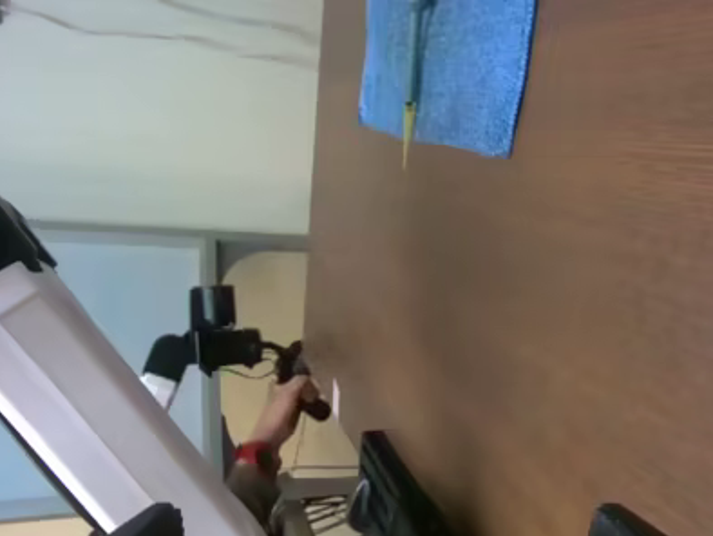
remaining fingertip advance to the cloth @ (460,75)	36.0 cm
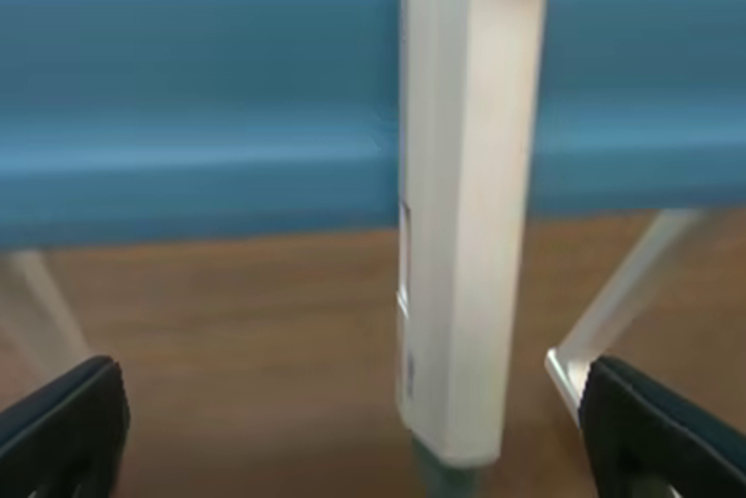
remaining fingertip advance to the white pipette @ (469,171)	3.0 cm
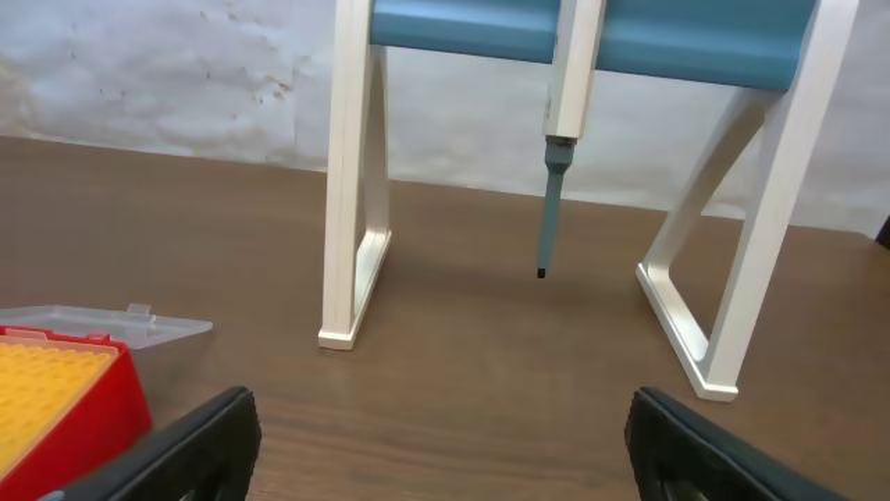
remaining fingertip advance to the pipette @ (562,125)	19.2 cm
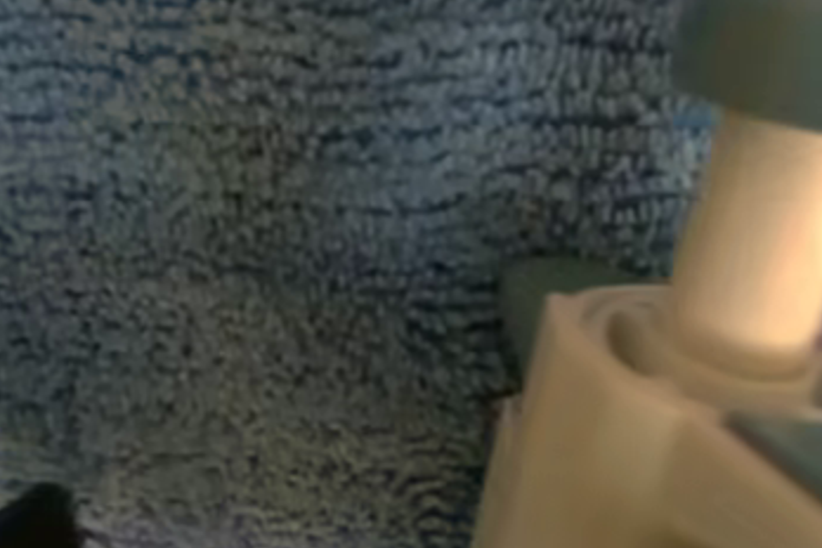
remaining fingertip advance to the blue cloth @ (90,107)	0.8 cm
